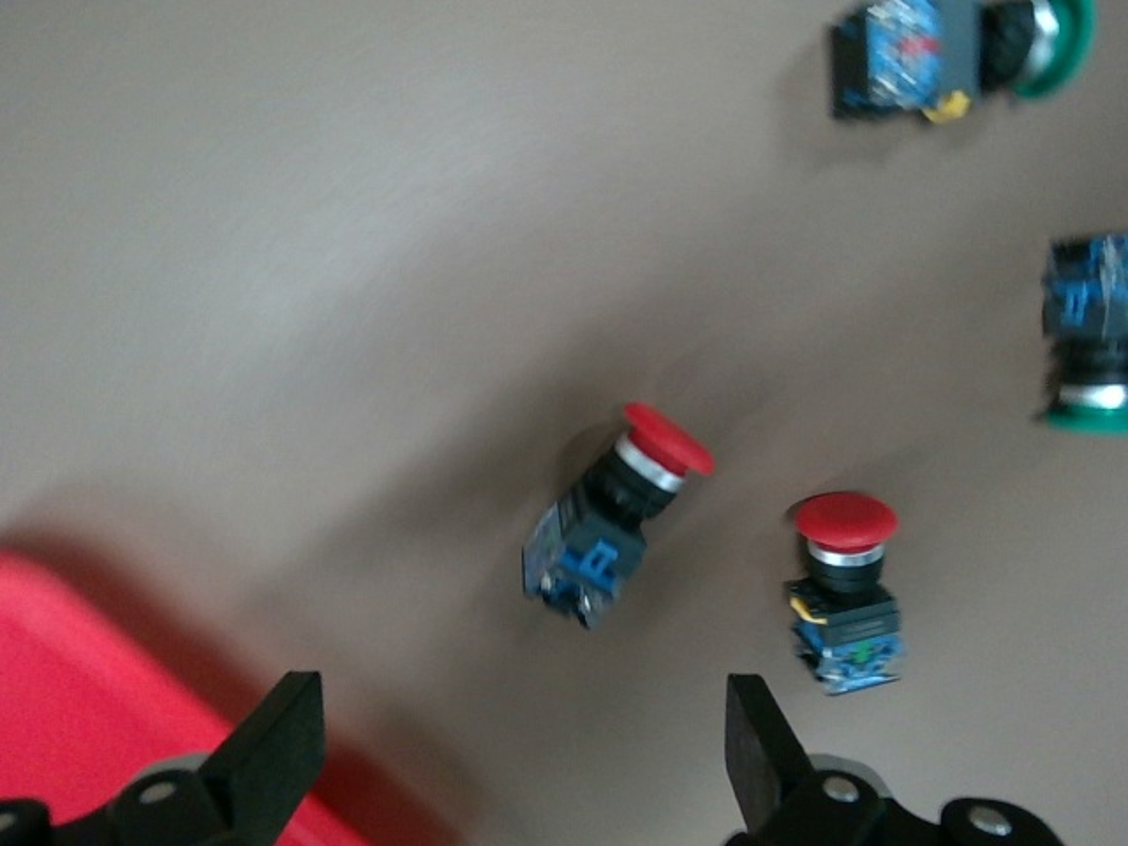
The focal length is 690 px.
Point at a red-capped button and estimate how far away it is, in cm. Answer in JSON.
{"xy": [848, 520], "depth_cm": 27.1}
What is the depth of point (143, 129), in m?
0.22
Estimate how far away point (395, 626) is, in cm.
27.3
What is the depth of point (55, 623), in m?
0.22
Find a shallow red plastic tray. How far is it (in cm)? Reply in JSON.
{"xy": [92, 709], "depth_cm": 25.7}
